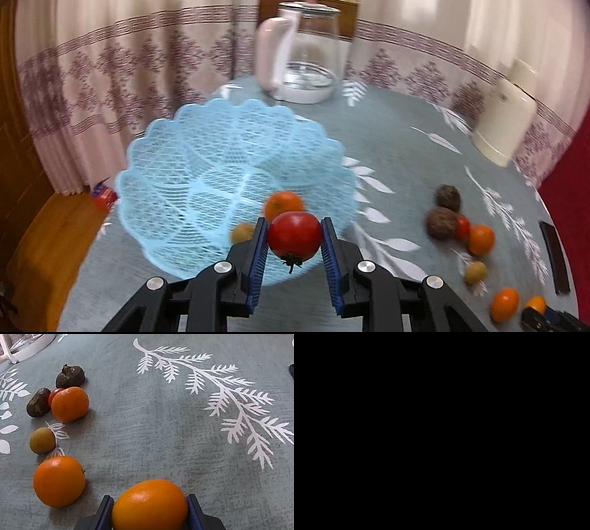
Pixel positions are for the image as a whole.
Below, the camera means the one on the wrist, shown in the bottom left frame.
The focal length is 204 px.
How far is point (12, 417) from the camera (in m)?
0.246
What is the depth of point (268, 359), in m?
0.216
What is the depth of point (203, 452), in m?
0.150
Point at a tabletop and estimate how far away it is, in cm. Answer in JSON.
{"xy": [184, 428], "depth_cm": 16.8}
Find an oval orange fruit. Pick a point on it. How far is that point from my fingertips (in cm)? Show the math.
Where the fingertips would meet: pixel (151, 504), depth ≈ 12.9 cm
Oval orange fruit: pixel (150, 512), depth ≈ 9.8 cm
Forward = object depth − fingertip depth = 9.8 − 12.9 = -3.1 cm
Right of the fingertips ≈ -0.1 cm
Down from the fingertips ≈ -0.4 cm
Straight-line distance = √(forward² + right² + down²) = √((-3.1)² + (-0.1)² + (-0.4)²) = 3.1 cm
